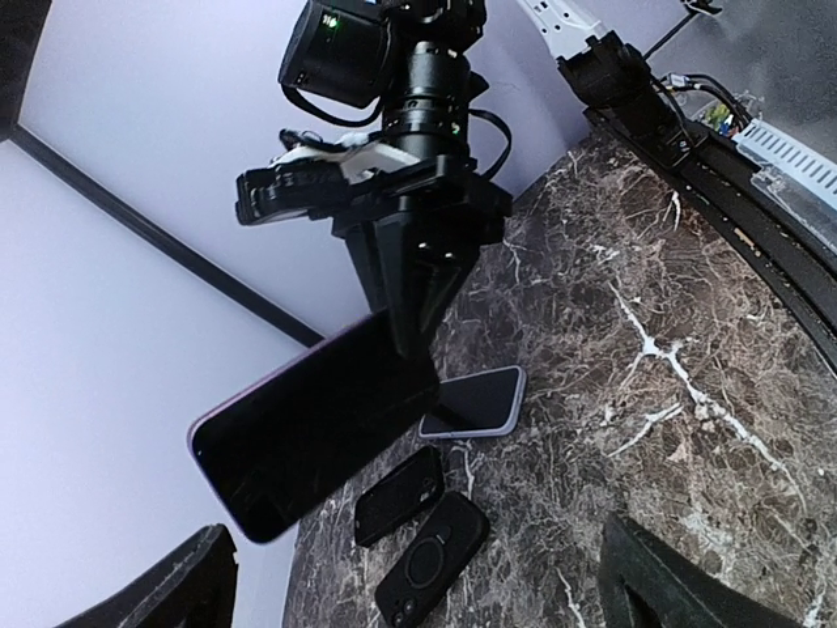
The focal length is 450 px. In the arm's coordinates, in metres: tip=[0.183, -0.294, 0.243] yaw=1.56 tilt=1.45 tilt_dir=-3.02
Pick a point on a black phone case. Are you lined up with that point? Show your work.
Black phone case: pixel (446, 543)
Going straight down, the gripper lands at: (714, 620)
Gap right in the image ≈ -0.205 m
Gap up in the image ≈ 0.151 m
Image right, in the arm's axes = (cos(yaw), sin(yaw)) = (cos(1.56), sin(1.56)) = (0.011, 1.000)
Image up, in the arm's axes = (-sin(yaw), cos(yaw)) = (-1.000, 0.011)
Move = gap right × image right + gap up × image up = -0.205 × (0.011, 1.000) + 0.151 × (-1.000, 0.011) = (-0.153, -0.203) m
Target = tip + move = (0.183, -0.294) + (-0.153, -0.203) = (0.030, -0.497) m
Distance to move = √((-0.153)² + (-0.203)²) = 0.254 m
Lined up (within 0.02 m)? 0.254 ≥ 0.02, so no
